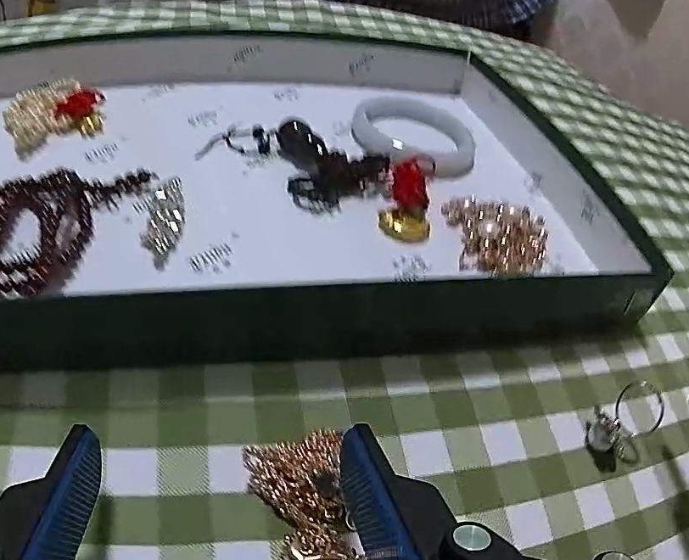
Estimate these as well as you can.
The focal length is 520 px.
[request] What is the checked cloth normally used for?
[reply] Covering a table.
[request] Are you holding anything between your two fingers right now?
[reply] No clear grip is visible; your fingers are spread apart, with a gold-coloured chain pile by the right one.
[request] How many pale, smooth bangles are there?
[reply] There is one pale bangle.
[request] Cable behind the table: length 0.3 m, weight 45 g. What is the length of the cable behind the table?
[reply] 0.3 m
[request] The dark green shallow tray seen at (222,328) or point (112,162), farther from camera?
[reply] point (112,162)
